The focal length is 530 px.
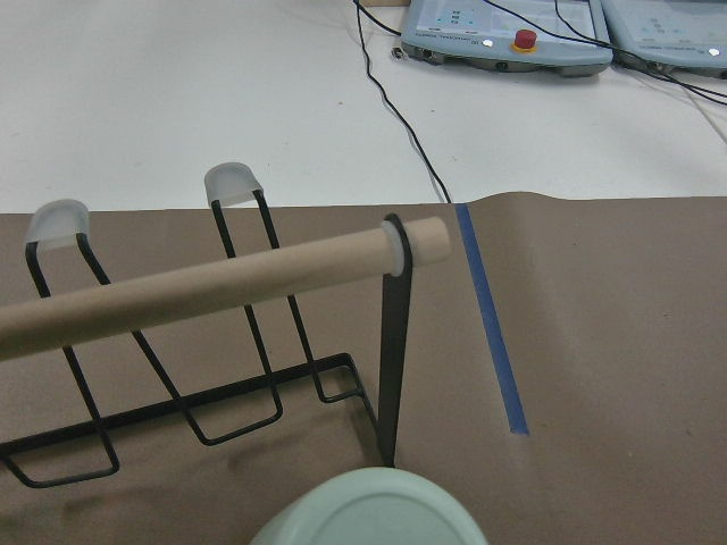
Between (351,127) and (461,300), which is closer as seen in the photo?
(461,300)

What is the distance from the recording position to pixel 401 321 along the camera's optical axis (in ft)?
0.573

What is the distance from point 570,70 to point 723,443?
596mm

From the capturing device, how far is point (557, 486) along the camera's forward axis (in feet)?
0.936

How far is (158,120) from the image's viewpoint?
674 millimetres

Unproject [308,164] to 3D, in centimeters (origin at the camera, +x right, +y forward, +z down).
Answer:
(-6.6, 62.3, -13.2)

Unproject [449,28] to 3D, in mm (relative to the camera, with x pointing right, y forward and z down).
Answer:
(127, 786, -367)

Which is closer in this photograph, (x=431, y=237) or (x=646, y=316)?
(x=431, y=237)

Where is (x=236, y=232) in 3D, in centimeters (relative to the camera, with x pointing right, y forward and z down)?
(-9.7, 40.3, -3.3)

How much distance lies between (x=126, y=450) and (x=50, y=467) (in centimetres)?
4.0

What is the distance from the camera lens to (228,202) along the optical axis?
20.2cm

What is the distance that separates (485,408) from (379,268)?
19.1 centimetres

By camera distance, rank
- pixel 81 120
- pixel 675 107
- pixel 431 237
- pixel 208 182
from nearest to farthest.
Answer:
pixel 431 237, pixel 208 182, pixel 81 120, pixel 675 107

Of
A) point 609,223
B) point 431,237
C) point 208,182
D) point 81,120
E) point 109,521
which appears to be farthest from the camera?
point 81,120

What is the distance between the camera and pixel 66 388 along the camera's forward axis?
1.029 feet

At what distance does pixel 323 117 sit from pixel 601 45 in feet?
1.367

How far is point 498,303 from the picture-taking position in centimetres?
36.5

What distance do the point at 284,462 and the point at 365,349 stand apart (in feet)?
0.284

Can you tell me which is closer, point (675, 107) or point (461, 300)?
point (461, 300)

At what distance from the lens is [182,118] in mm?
679

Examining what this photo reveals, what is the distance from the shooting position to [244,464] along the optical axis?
0.287 meters

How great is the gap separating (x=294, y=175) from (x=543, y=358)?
0.374 metres

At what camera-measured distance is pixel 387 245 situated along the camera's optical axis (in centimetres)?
15.3
